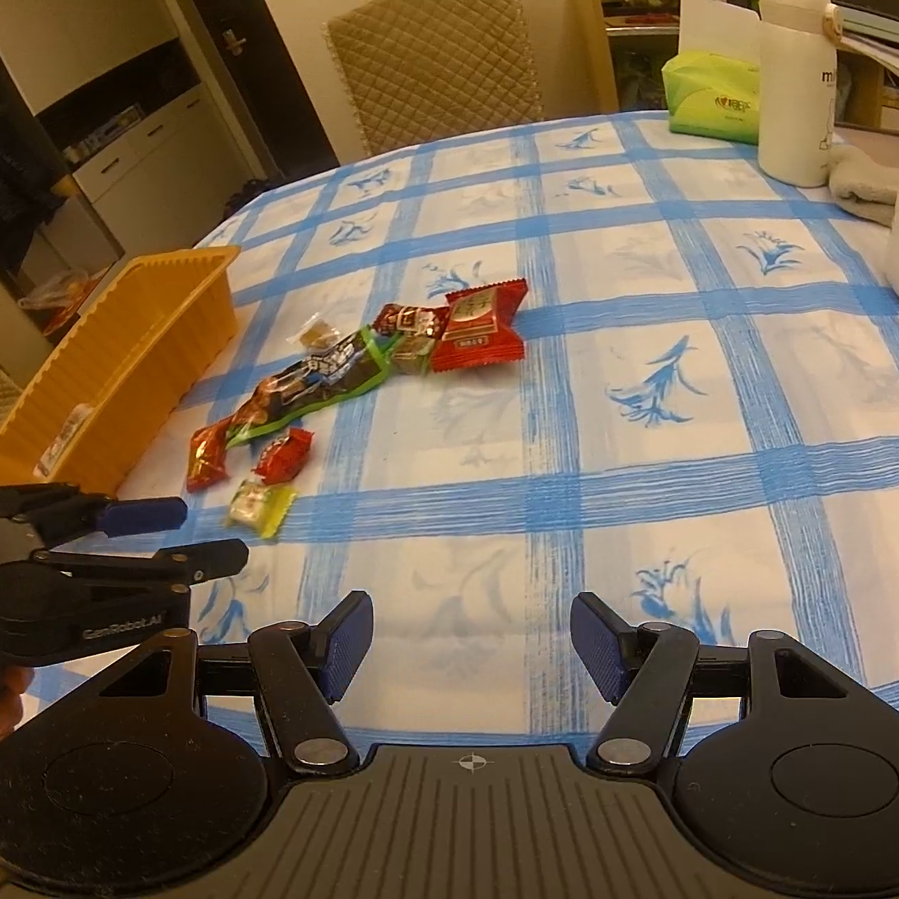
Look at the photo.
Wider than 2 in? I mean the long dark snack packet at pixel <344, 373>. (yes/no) no
